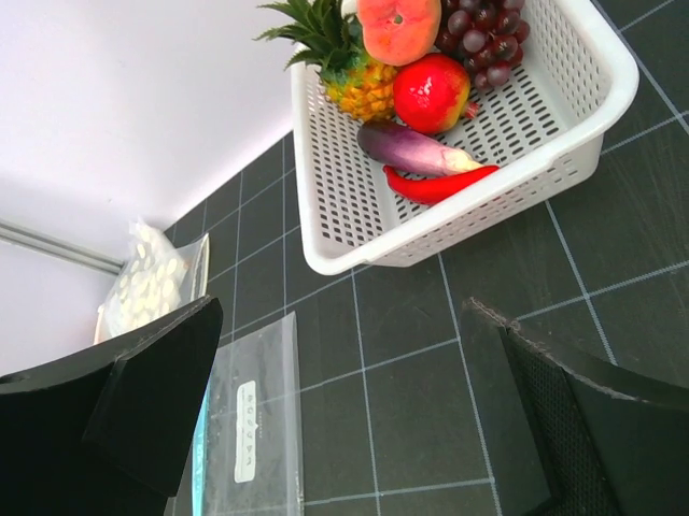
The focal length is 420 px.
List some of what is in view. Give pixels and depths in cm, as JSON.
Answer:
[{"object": "chili", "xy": [436, 185], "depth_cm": 38.9}, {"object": "red fruit", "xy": [431, 95], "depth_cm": 39.1}]

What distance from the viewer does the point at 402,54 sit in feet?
1.257

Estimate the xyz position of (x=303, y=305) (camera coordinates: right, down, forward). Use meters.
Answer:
(-0.051, 0.058, 0.502)

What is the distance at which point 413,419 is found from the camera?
359mm

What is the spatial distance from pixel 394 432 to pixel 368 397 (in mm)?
42

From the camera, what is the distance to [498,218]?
353mm

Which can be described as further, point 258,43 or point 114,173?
point 114,173

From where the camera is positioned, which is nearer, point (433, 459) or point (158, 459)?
point (158, 459)

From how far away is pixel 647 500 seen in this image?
0.203 feet

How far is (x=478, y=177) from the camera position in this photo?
35.7 cm

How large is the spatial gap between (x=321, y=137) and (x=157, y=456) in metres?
0.391

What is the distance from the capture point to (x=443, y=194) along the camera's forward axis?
38.6 centimetres

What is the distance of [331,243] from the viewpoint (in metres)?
0.374

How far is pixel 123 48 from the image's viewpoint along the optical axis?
0.553 metres

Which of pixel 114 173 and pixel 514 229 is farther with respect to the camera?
pixel 114 173

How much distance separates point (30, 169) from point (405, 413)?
0.749 metres

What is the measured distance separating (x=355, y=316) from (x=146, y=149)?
1.632ft

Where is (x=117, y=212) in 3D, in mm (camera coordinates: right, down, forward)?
(-455, -90, 835)
